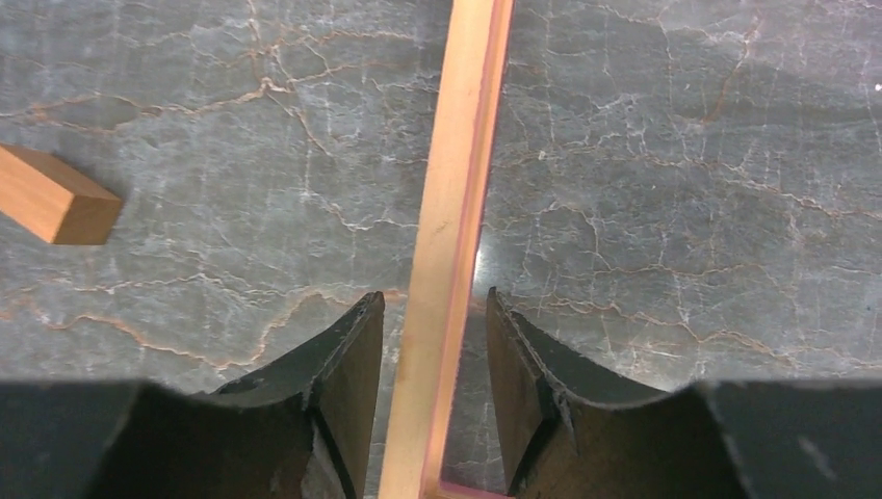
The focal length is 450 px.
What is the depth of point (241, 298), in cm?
19.8
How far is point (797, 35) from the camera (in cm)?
15.9
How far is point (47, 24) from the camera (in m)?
0.219
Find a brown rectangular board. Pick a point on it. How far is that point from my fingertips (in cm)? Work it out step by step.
Where the fingertips would meet: at (433, 301), depth ≈ 15.0 cm
Brown rectangular board: at (62, 207), depth ≈ 18.7 cm
Forward = object depth − fingertip depth = 18.7 − 15.0 = 3.7 cm
Right of the fingertips ≈ -15.6 cm
Down from the fingertips ≈ -3.5 cm
Distance = √(forward² + right² + down²) = √(3.7² + (-15.6)² + (-3.5)²) = 16.4 cm
